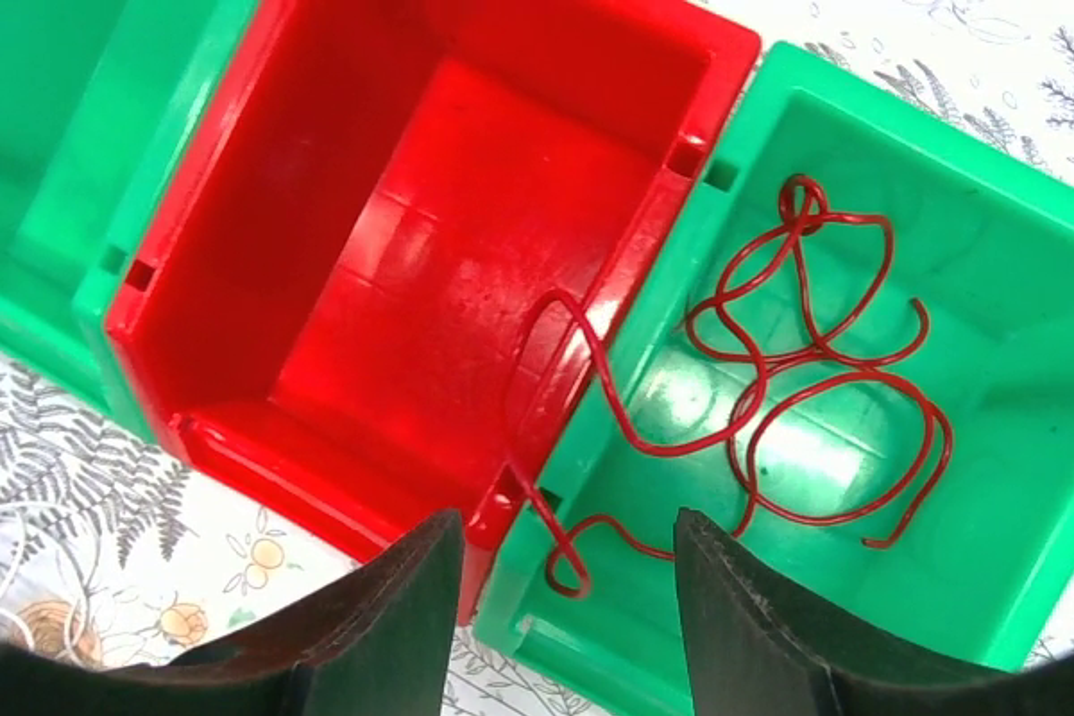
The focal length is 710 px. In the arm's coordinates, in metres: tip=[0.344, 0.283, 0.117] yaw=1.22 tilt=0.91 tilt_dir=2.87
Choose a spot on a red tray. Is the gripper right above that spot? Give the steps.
Red tray: pixel (403, 169)
Spot straight below the gripper: (572, 523)
Offset right in the image: about -0.070 m
Offset up in the image: about 0.119 m
Image right, in the arm's axes = (cos(yaw), sin(yaw)) = (cos(1.22), sin(1.22)) = (0.344, 0.939)
Image up, in the arm's axes = (-sin(yaw), cos(yaw)) = (-0.939, 0.344)
Move = offset right * image right + offset up * image up = -0.070 * (0.344, 0.939) + 0.119 * (-0.939, 0.344) = (-0.136, -0.025) m
Goal = tip + move = (0.344, 0.283) + (-0.136, -0.025) = (0.208, 0.258) m
Length of the move = sqrt((-0.136)^2 + (-0.025)^2) = 0.138 m
Lined up (within 0.02 m)? 0.138 >= 0.02, so no
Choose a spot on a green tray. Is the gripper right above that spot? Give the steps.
Green tray: pixel (1024, 267)
Spot straight below the gripper: (572, 523)
Offset right in the image: about 0.116 m
Offset up in the image: about 0.064 m
Image right, in the arm's axes = (cos(yaw), sin(yaw)) = (cos(1.22), sin(1.22)) = (0.344, 0.939)
Image up, in the arm's axes = (-sin(yaw), cos(yaw)) = (-0.939, 0.344)
Move = offset right * image right + offset up * image up = 0.116 * (0.344, 0.939) + 0.064 * (-0.939, 0.344) = (-0.020, 0.131) m
Goal = tip + move = (0.344, 0.283) + (-0.020, 0.131) = (0.324, 0.414) m
Length of the move = sqrt((-0.020)^2 + 0.131^2) = 0.133 m
Lined up (within 0.02 m)? 0.133 >= 0.02, so no
